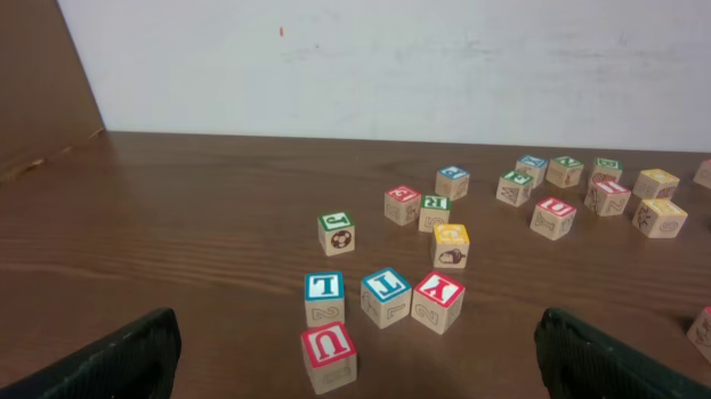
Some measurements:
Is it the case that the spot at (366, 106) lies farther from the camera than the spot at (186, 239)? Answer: Yes.
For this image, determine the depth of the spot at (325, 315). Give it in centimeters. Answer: ~28.9 cm.
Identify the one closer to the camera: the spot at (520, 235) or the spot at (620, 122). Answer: The spot at (520, 235).
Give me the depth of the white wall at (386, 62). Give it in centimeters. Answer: ~56.0 cm.
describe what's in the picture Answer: Wooden letter blocks with coloured tops are scattered on a dark brown wood-grain surface in front of a white wall, with two black gripper fingers at the bottom edges.
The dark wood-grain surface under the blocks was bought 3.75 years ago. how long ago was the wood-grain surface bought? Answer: It was bought 3.75 years ago.
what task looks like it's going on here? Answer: sorting or arranging letter blocks
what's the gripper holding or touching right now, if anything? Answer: nothing
